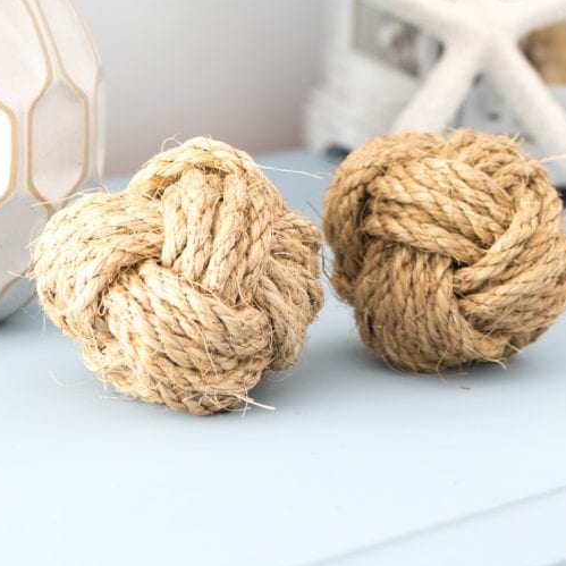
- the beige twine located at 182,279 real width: 0.077 m
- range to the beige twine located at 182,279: 0.622 m
